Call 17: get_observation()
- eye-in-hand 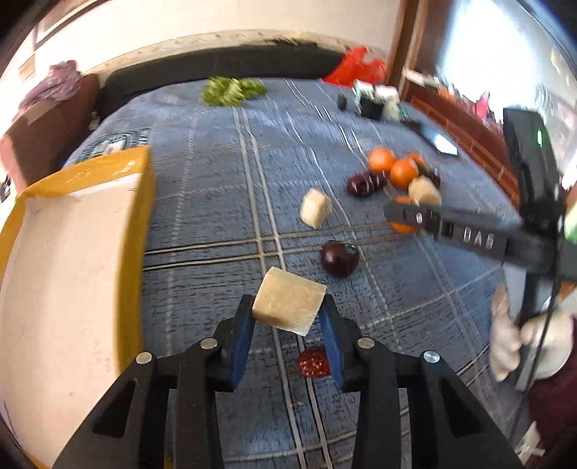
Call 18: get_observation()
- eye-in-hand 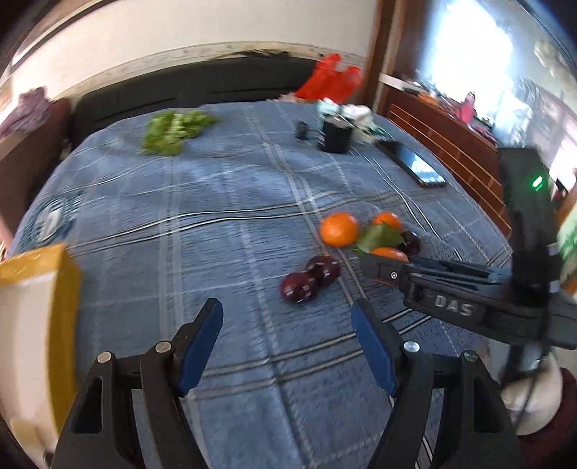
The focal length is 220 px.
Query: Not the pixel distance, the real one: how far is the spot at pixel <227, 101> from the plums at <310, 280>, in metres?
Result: 1.361 m
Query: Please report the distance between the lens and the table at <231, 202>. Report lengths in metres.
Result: 0.247 m
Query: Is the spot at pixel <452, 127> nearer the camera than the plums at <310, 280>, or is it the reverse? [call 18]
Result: the plums at <310, 280>
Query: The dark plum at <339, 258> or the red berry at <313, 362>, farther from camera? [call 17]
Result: the dark plum
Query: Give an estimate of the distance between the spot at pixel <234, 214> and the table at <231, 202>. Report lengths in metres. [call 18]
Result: 0.021 m
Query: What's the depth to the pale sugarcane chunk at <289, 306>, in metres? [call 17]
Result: 0.104 m
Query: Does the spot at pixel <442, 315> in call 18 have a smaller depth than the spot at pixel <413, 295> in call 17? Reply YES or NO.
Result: YES
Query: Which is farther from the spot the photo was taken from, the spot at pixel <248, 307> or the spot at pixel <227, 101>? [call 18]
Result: the spot at pixel <227, 101>
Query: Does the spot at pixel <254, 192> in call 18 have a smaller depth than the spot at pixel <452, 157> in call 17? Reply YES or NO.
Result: YES
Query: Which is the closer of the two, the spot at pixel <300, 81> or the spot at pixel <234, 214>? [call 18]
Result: the spot at pixel <234, 214>
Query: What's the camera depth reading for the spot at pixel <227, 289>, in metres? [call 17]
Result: 0.150 m
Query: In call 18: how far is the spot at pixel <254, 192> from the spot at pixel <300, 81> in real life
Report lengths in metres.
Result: 1.379 m
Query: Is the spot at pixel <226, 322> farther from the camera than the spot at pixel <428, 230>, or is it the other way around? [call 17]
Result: the spot at pixel <428, 230>
